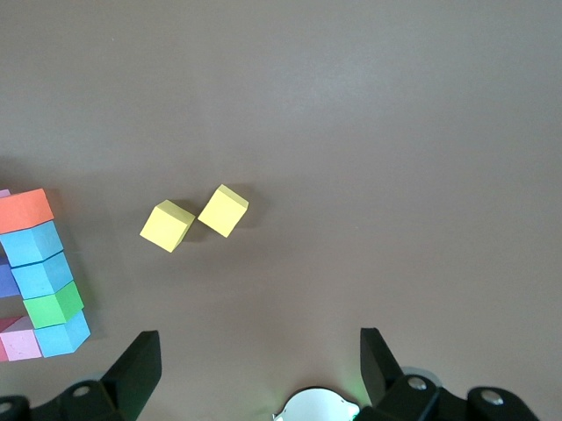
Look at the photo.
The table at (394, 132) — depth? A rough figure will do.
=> approximately 60 cm
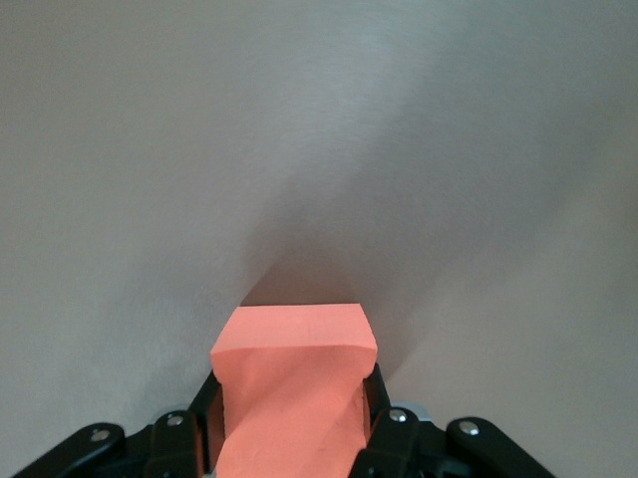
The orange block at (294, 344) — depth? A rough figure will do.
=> approximately 14 cm
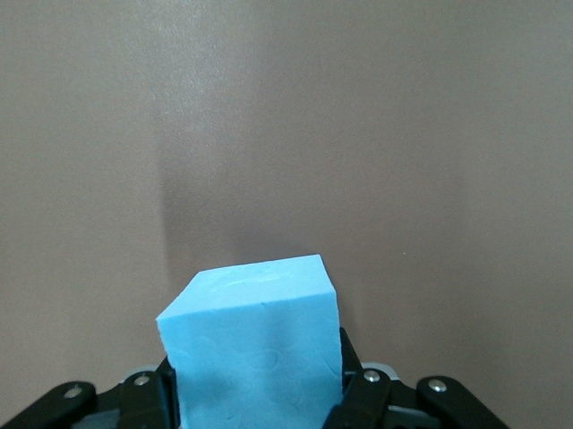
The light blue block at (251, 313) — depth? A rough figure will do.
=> approximately 11 cm
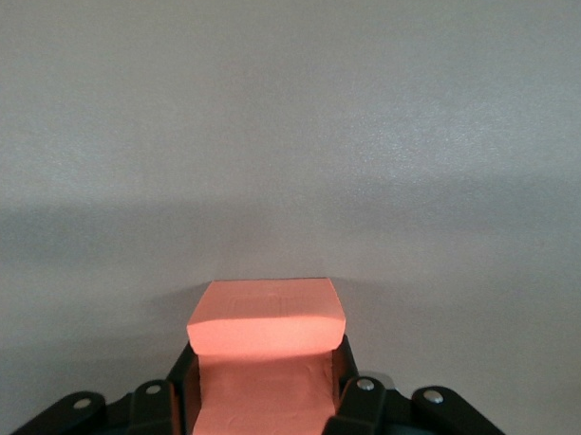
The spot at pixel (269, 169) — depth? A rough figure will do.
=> approximately 19 cm
